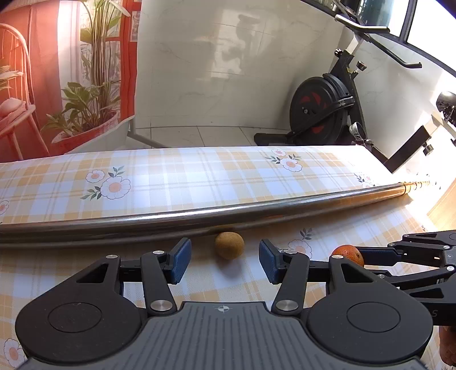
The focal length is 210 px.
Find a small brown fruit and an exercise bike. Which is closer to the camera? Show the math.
Small brown fruit: pixel (229, 245), depth ≈ 18.5 cm
Exercise bike: pixel (322, 111), depth ≈ 100.5 cm
Depths: 18.5 < 100.5
Closer: small brown fruit
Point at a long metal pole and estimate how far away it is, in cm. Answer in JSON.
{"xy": [199, 219], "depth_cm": 19.5}
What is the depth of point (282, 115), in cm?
143.4
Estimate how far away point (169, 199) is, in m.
0.24
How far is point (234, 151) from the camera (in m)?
0.34
